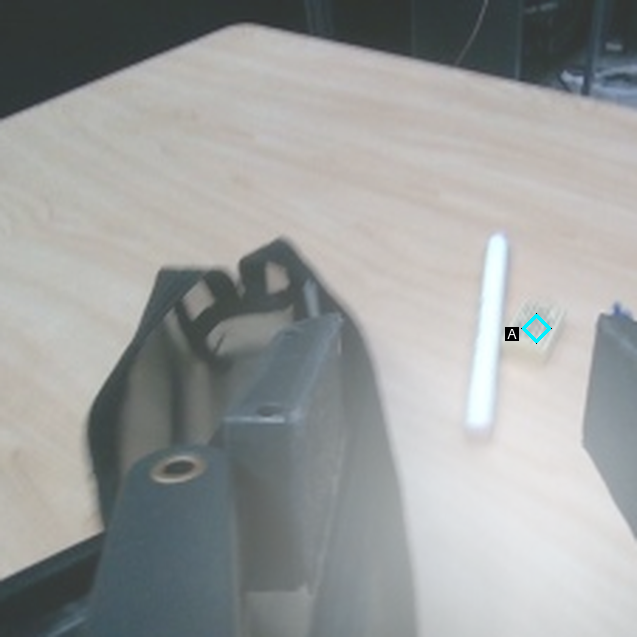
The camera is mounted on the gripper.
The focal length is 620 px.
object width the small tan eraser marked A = 2.4cm
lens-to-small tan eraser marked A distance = 30.0cm
